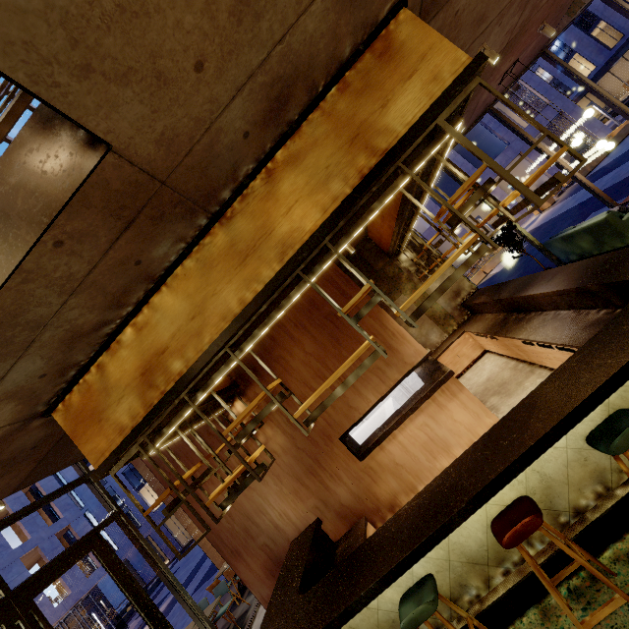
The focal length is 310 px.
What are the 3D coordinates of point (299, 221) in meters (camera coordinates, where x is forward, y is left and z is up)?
(3.10, 0.15, 0.92)

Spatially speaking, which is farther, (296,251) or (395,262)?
(395,262)

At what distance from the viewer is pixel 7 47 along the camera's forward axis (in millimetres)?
1321

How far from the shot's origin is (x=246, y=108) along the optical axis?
2.51 metres

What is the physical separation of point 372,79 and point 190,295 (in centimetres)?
278

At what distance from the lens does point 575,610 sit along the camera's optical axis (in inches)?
97.6

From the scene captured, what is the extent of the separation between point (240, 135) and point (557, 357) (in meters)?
5.02

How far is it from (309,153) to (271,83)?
0.70 m

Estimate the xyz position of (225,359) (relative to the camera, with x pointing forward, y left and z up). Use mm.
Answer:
(3674, 1039, -522)

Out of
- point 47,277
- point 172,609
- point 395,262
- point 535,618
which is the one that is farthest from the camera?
point 172,609

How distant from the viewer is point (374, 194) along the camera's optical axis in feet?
10.6

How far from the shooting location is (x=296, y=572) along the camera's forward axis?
12.8 feet

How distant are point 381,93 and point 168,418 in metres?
4.14

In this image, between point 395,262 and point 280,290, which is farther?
point 395,262

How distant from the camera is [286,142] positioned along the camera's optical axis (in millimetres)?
3131

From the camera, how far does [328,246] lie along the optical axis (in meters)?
3.10

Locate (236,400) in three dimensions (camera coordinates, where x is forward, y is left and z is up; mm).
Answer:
(6008, 1493, -1643)

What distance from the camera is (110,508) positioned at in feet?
21.0

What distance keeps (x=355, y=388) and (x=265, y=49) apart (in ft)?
15.7

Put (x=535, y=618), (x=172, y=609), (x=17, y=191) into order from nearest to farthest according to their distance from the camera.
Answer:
(x=17, y=191) < (x=535, y=618) < (x=172, y=609)

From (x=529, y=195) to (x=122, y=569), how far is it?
8.37 metres

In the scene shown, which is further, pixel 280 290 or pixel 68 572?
pixel 68 572

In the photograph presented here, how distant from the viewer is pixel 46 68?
4.79 feet
